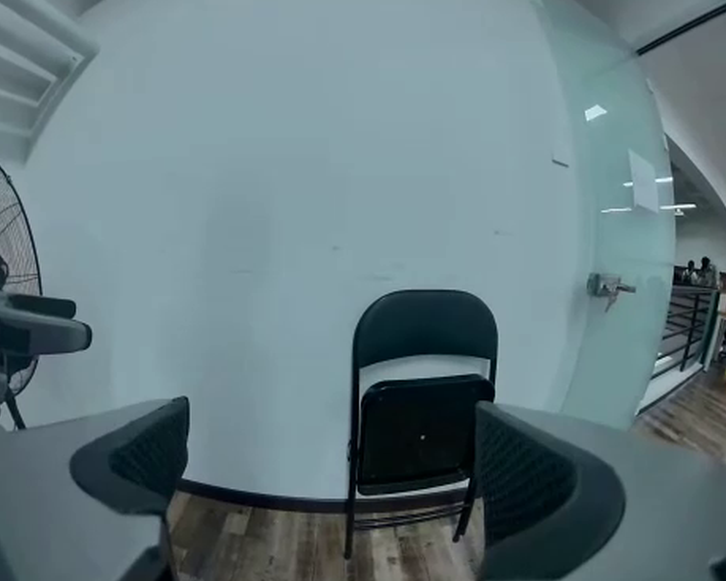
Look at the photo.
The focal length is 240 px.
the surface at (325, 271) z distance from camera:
0.66 m
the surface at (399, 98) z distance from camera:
0.60 m
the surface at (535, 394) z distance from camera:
0.82 m
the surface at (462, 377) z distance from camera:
0.67 m
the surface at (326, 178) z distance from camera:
0.62 m
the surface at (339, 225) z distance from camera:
0.64 m
